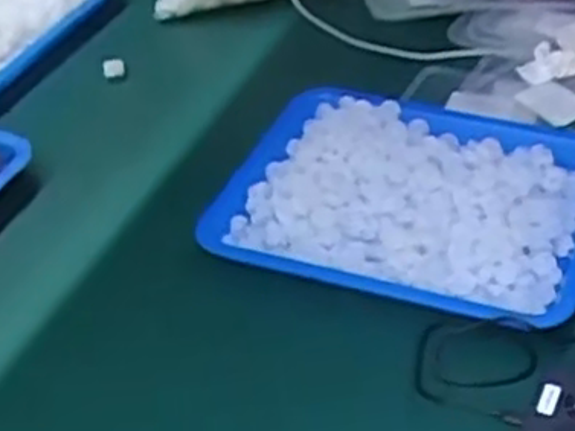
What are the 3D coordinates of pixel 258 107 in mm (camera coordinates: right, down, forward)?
(-29, -111, 1022)

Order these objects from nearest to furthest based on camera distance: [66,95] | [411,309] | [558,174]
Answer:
[411,309] → [558,174] → [66,95]

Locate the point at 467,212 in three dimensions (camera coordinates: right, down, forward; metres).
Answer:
(0.157, -0.003, 0.849)

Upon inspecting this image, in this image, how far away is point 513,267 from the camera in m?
0.81

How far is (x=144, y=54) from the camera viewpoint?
3.507 ft

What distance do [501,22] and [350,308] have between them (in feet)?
1.43

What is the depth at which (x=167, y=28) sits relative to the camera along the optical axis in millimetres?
1105

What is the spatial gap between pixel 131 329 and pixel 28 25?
0.40 m

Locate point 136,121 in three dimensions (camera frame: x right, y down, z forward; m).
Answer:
(-0.152, -0.097, 1.034)

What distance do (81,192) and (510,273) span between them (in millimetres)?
398

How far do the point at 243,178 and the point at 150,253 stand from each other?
0.11m

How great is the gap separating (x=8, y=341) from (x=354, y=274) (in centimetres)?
30.5

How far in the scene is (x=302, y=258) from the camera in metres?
0.83

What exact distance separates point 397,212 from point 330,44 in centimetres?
24.6

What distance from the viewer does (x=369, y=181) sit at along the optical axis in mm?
880

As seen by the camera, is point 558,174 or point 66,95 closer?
point 558,174

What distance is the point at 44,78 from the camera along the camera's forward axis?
994mm

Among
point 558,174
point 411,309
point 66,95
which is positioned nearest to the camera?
point 411,309

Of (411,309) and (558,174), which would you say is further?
(558,174)

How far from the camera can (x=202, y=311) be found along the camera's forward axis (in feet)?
2.75

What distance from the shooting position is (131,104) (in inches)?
41.06

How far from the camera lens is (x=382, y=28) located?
3.474 feet
